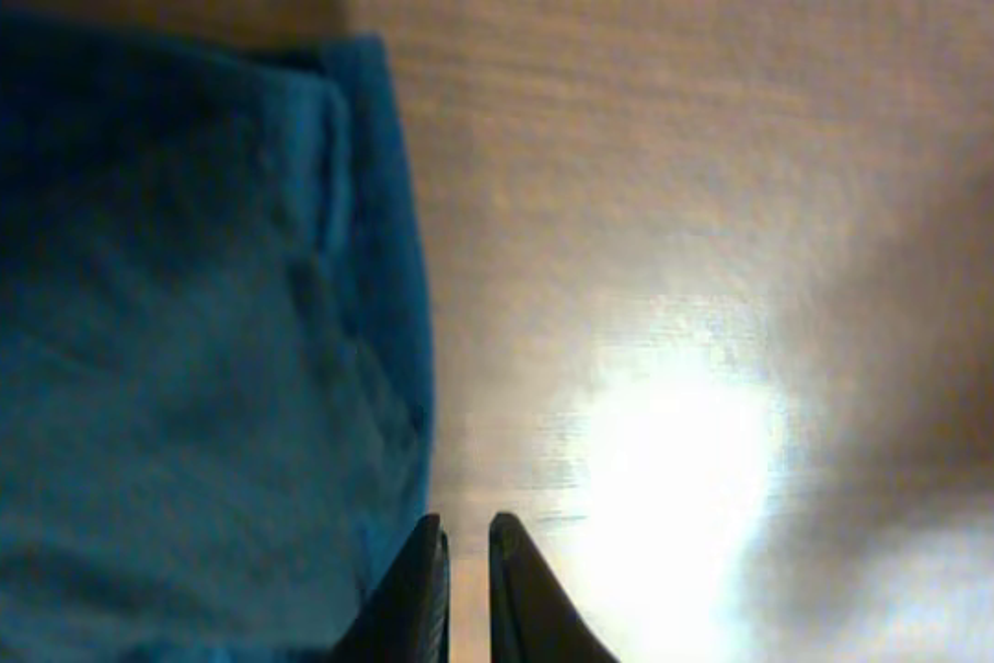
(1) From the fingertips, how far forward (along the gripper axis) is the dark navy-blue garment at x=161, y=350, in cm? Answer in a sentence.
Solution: Along the gripper's pointing direction, the dark navy-blue garment at x=161, y=350 lies ahead of the fingertips by 6.0 cm.
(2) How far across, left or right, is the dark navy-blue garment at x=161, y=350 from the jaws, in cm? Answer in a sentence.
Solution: In the left-right direction, the dark navy-blue garment at x=161, y=350 is displaced from the claw by 7.7 cm left.
